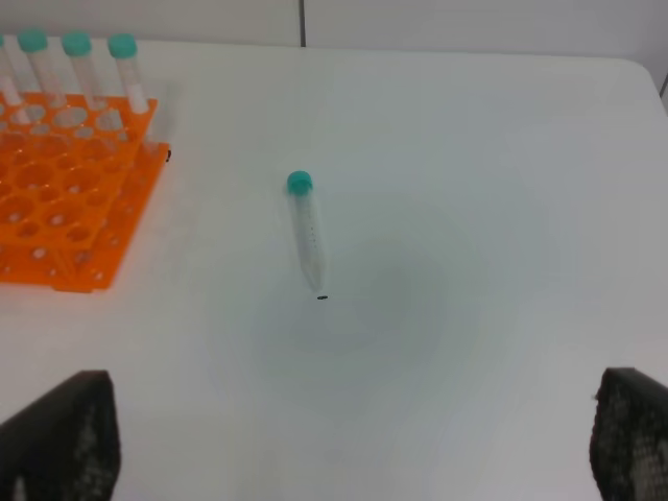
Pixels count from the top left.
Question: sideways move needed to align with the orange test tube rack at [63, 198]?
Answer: left 19.0 cm

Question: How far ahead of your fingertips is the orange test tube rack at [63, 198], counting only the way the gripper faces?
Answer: ~35.0 cm

